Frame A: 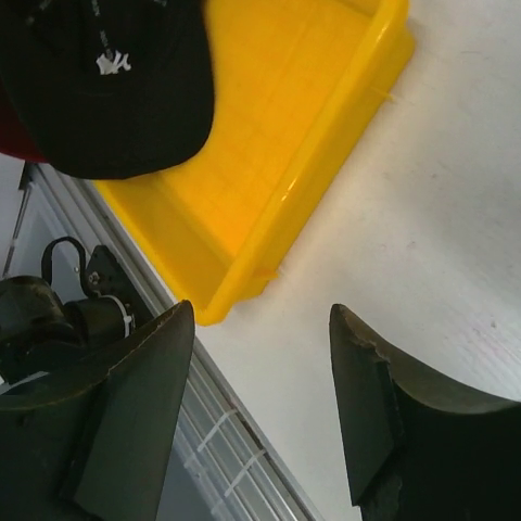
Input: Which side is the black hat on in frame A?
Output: left
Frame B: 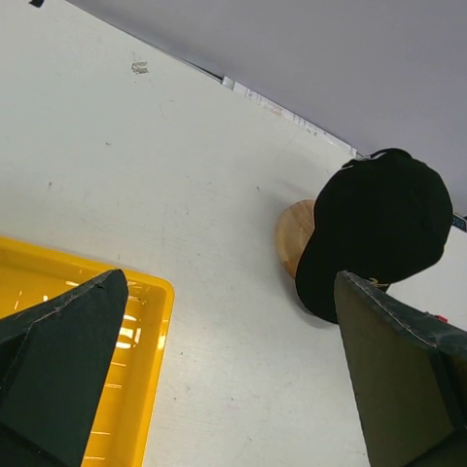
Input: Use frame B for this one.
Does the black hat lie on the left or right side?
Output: right
